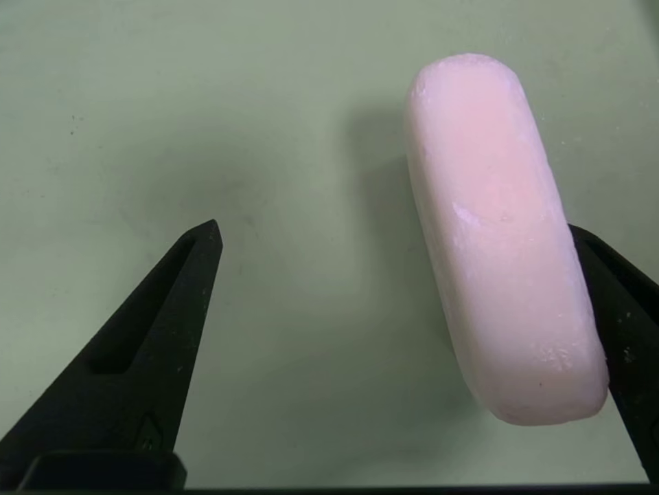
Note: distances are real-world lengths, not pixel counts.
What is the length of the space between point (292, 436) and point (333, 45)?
0.143m

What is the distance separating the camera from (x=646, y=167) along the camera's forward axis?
14.7 cm

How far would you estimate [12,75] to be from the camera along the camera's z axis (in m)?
0.186

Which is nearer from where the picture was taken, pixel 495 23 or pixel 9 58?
pixel 495 23

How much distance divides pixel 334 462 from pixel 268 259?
7.3 centimetres

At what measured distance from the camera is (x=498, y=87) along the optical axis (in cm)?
9.9

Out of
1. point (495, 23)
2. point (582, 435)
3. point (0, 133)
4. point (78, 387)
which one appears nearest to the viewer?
point (78, 387)

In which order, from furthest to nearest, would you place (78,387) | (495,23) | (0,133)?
(0,133) > (495,23) > (78,387)

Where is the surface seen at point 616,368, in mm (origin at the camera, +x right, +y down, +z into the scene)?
(60, 25, 89)

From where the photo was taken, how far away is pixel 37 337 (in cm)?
16.9

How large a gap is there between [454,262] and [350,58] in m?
0.105

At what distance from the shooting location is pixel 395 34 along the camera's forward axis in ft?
0.546

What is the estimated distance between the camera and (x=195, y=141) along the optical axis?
171 mm

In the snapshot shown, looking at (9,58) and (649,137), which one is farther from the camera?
(9,58)

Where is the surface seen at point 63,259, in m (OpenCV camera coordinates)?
(-0.101, 0.005, 0.172)

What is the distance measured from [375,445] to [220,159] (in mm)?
116

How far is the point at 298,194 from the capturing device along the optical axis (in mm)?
163

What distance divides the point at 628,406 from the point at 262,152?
13.6cm

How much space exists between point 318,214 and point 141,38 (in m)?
0.104

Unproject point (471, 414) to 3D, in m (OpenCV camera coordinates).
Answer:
(0.047, 0.055, 0.144)

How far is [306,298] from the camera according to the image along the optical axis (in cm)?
15.7

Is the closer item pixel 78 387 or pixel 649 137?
pixel 78 387

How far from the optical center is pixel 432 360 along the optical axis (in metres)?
0.148
